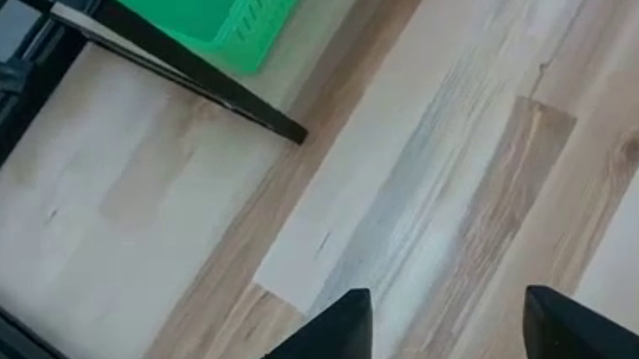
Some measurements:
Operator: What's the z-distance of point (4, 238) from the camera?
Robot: About 16.9 inches.
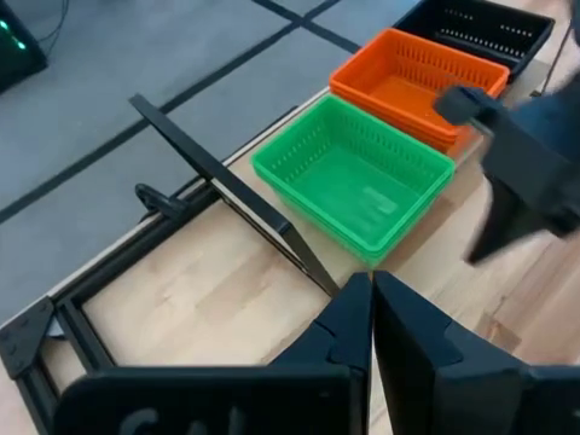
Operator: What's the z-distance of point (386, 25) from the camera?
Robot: About 85.6 inches.
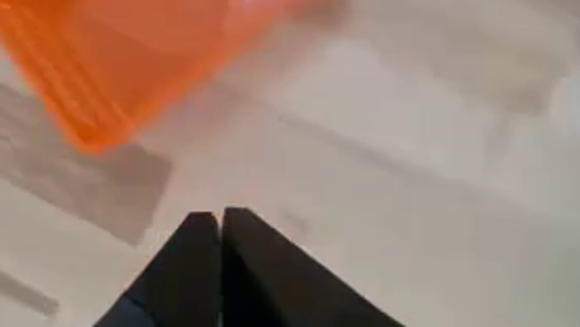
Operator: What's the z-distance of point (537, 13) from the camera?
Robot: About 13.5 inches.
